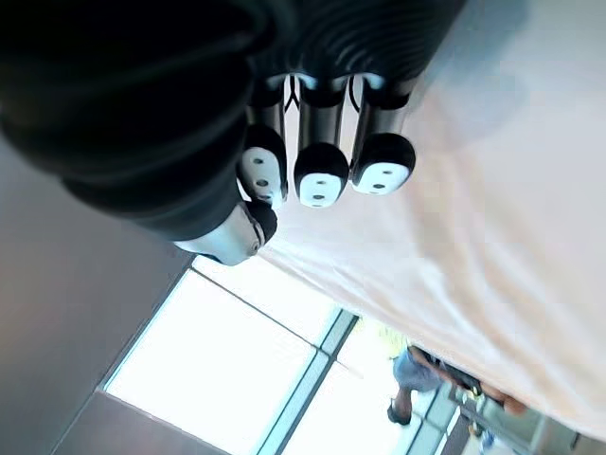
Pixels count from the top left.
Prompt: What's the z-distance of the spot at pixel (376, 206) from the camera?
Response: Approximately 23.3 centimeters.

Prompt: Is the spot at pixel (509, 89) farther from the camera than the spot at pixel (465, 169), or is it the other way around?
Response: It's the spot at pixel (465, 169).

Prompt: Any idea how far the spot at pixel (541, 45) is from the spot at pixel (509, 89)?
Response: 1.9 centimeters or so.

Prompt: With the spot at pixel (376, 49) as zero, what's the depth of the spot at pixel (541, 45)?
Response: Roughly 3.4 centimeters.

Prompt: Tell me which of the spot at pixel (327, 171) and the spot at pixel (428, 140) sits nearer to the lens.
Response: Closer: the spot at pixel (327, 171)

